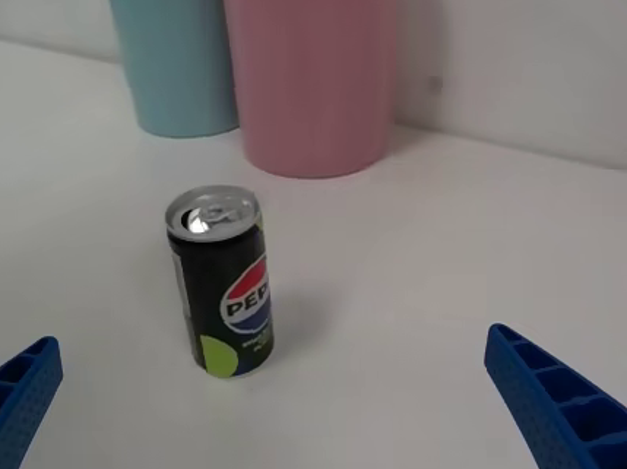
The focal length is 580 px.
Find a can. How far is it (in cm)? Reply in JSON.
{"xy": [224, 282], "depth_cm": 30.3}
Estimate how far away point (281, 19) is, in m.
0.46
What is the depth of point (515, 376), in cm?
12.6
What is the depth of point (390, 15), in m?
0.49
